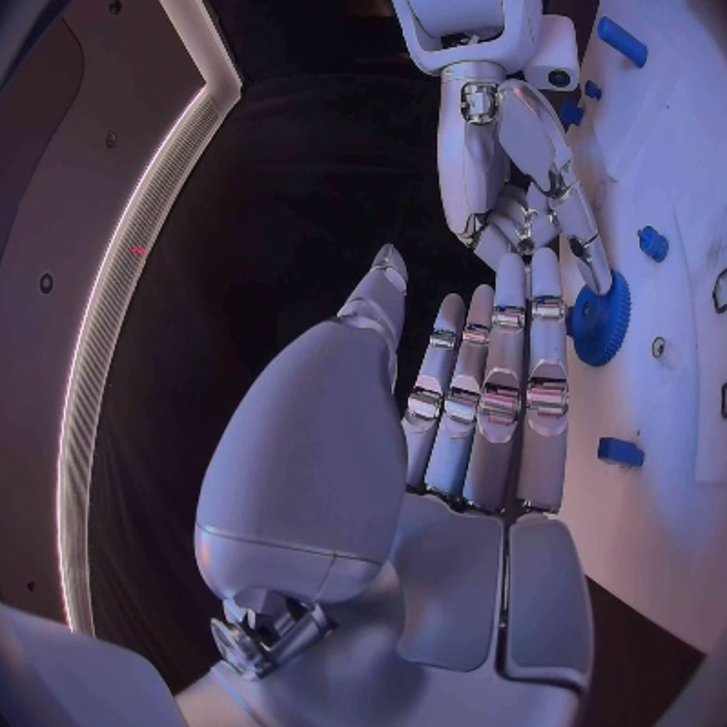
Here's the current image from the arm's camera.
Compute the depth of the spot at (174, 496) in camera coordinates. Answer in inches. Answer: 29.1
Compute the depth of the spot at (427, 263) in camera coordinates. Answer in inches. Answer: 25.5
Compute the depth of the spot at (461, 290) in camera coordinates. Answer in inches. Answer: 24.1
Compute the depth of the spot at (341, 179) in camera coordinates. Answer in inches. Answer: 30.3
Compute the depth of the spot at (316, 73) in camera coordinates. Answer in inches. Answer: 37.6
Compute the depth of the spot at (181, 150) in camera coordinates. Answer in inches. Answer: 38.8
